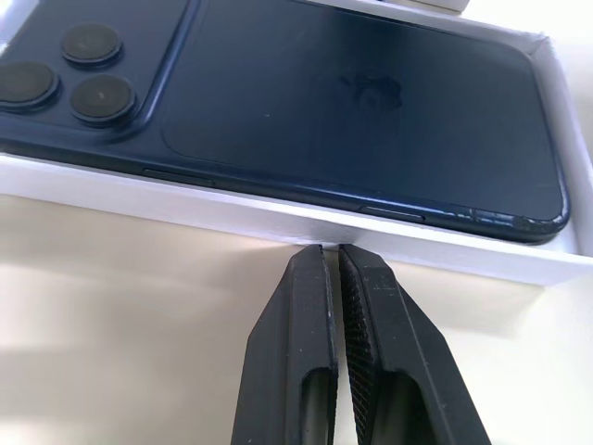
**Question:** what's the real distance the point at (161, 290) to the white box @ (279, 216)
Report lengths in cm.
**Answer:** 3.6

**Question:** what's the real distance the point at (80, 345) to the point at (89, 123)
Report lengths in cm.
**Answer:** 5.6

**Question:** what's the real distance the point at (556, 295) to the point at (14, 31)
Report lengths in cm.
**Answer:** 17.1

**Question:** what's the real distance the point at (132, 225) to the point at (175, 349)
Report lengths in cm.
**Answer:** 3.9

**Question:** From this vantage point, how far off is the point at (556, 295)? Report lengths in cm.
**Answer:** 10.5

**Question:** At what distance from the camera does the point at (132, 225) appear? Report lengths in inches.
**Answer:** 4.2

